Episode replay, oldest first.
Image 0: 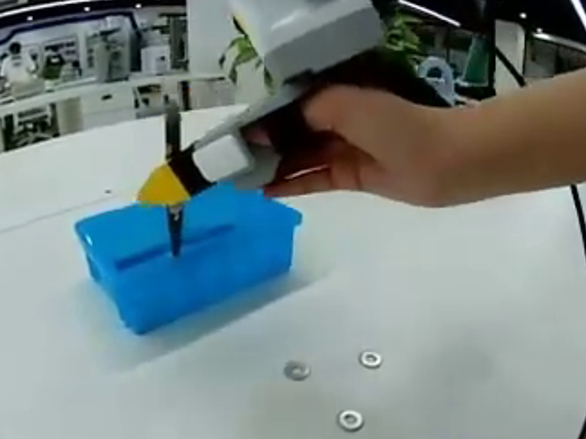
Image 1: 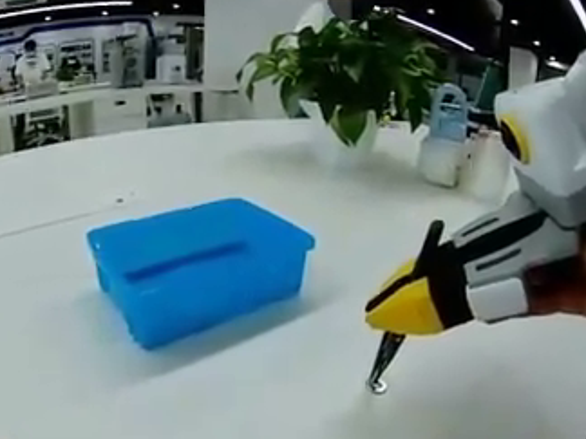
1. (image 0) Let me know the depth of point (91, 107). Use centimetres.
223.5 cm.
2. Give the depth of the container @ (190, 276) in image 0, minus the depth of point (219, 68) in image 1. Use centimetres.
-290.3 cm.
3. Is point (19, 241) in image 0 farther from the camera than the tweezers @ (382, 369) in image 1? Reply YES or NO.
YES.
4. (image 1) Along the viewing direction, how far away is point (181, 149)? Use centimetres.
80.3 cm.
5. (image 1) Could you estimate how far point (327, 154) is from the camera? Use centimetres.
77.4 cm.
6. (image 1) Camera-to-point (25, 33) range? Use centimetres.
363.4 cm.
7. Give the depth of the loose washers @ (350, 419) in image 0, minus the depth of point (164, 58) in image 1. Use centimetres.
-281.9 cm.
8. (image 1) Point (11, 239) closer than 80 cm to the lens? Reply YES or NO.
YES.
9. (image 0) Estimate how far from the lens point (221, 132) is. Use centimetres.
19.3 cm.
